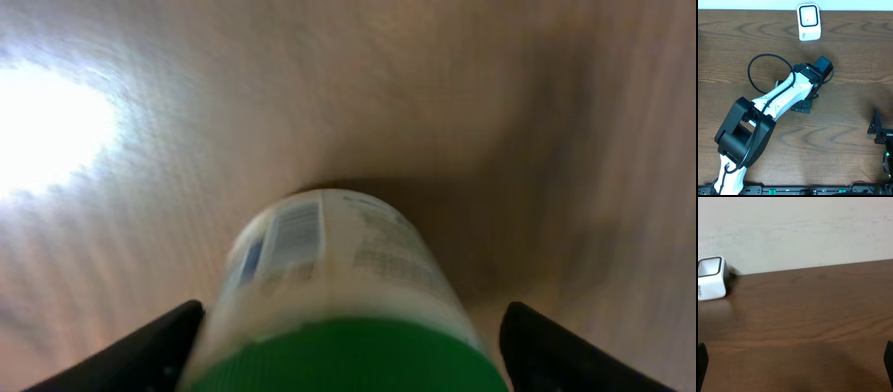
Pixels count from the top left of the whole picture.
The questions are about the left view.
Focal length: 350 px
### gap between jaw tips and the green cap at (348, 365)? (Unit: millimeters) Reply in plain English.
Right now, the green cap at (348, 365) is 40 millimeters from the gripper tips.

